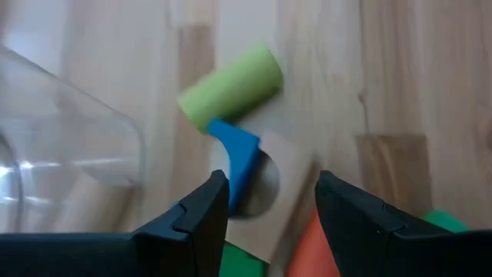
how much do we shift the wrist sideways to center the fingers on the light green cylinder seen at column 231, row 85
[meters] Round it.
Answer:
left 0.02 m
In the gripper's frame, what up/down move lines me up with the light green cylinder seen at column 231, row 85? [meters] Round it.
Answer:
up 0.04 m
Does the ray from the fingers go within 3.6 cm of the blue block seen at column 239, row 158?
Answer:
yes
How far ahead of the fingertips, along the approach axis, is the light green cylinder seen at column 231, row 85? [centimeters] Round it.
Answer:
5 cm
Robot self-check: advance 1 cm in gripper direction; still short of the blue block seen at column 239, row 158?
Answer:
yes
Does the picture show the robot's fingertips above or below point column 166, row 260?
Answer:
above
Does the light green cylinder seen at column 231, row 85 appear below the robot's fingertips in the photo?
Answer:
no
